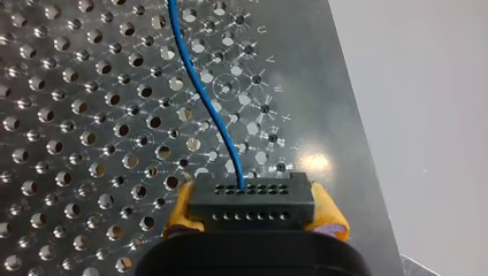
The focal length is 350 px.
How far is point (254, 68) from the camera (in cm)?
22.6
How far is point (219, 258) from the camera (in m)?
0.08
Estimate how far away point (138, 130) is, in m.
0.22
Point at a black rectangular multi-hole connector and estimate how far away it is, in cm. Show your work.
Position in the image: (273, 205)
Opposite edges: (189, 202), (313, 201)
Span in pixels = √((313 - 189)² + (202 - 201)²) = 124 px
Real span ≈ 4.0 cm
Depth = focal length · real span / span in pixels = 350 · 4.0 / 124 = 11.3 cm
